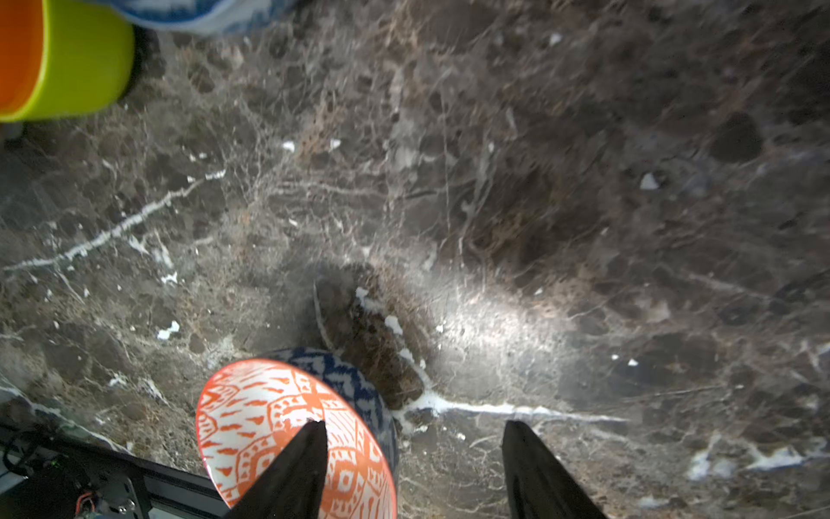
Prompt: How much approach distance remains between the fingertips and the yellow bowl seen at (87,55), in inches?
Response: Close to 4 in.

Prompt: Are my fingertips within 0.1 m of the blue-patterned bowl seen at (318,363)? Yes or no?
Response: yes

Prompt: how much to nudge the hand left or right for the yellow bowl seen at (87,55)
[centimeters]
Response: Looks like 16 cm to the left.

